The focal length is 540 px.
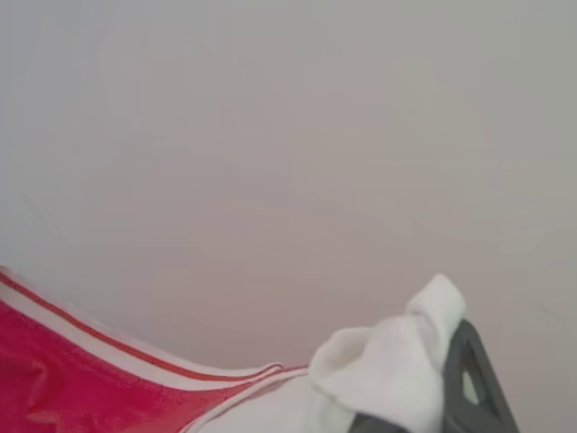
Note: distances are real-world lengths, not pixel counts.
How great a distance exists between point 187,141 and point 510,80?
0.629 feet

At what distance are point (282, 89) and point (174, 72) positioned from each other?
0.209ft

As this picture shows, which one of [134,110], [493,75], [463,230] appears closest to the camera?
[493,75]

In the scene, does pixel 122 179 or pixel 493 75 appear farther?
pixel 122 179

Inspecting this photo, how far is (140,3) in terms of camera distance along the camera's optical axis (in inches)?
12.43

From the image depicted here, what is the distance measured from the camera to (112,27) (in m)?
0.33

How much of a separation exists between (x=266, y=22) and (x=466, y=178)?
0.13m

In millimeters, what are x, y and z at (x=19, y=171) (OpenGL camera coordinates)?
(-176, 30, -419)

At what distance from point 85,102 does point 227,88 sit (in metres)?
0.10

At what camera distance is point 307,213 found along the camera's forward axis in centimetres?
34.2

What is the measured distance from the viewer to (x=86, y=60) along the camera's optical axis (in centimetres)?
34.8

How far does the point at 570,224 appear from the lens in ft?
0.87

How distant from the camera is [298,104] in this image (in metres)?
0.30

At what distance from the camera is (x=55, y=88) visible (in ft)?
1.21

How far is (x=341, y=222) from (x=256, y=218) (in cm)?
5.7

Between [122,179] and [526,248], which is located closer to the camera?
[526,248]

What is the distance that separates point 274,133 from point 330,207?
0.05m

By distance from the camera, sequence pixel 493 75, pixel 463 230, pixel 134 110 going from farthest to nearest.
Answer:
pixel 134 110 → pixel 463 230 → pixel 493 75

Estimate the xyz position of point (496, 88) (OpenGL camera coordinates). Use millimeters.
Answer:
(100, 63, -252)

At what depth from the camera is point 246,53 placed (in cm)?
30.3

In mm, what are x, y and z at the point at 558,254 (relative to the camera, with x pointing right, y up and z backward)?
(148, -21, -277)

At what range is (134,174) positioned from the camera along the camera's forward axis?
1.242 feet
